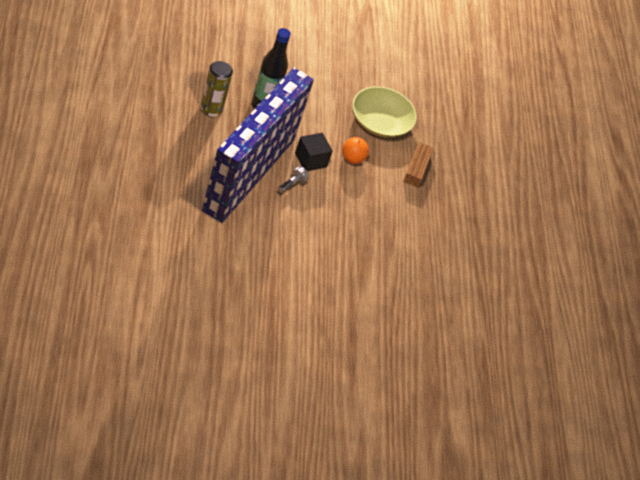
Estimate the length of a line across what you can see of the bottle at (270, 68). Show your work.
Actual size ≈ 5.6 cm
Opposite edges: (261, 66), (285, 73)
Size in pixels = sqrt((285 - 261)^2 + (73 - 66)^2) = 25 px
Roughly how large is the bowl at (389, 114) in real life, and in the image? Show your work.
Actual size ≈ 14.9 cm
Opposite edges: (355, 98), (412, 126)
Size in pixels = sqrt((412 - 355)^2 + (126 - 98)^2) = 64 px
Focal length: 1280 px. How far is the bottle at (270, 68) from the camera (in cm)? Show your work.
Distance from the camera = focal length * actual size / size in pixels = 1280 * 5.6 / 25 = 286.7 cm
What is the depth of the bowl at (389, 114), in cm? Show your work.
Distance from the camera = focal length * actual size / size in pixels = 1280 * 14.9 / 64 = 298.0 cm
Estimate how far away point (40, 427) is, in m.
2.345
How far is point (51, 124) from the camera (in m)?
2.791
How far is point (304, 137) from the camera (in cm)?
286.4
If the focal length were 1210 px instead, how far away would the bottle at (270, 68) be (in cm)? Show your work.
Distance from the camera = focal length * actual size / size in pixels = 1210 * 5.6 / 25 = 271.0 cm
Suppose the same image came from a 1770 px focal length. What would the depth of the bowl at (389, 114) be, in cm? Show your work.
Distance from the camera = focal length * actual size / size in pixels = 1770 * 14.9 / 64 = 412.1 cm
